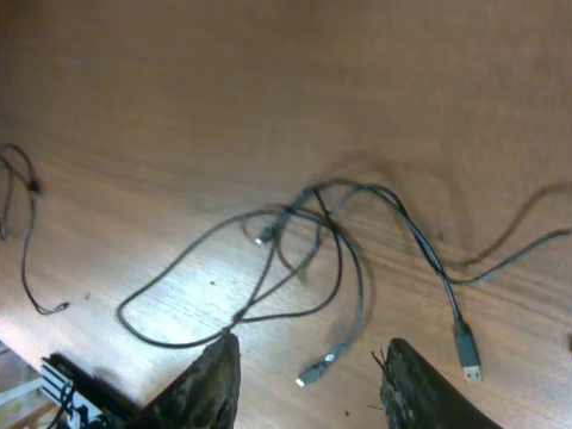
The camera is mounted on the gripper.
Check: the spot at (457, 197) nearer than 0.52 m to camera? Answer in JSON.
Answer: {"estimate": true}
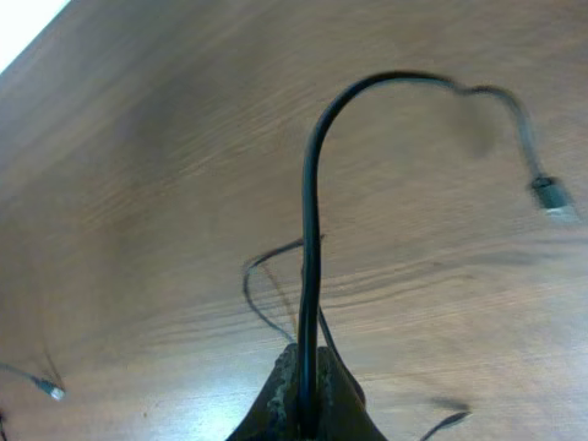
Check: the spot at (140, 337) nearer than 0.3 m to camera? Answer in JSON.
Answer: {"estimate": false}
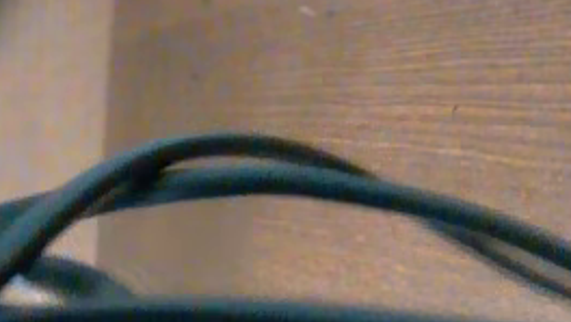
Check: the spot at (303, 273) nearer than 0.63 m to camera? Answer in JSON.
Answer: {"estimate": true}
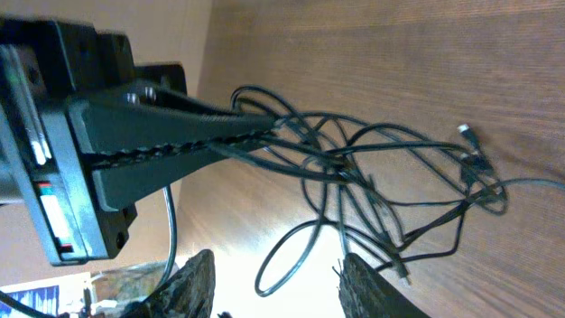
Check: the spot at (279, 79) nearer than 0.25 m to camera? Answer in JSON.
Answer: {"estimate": false}
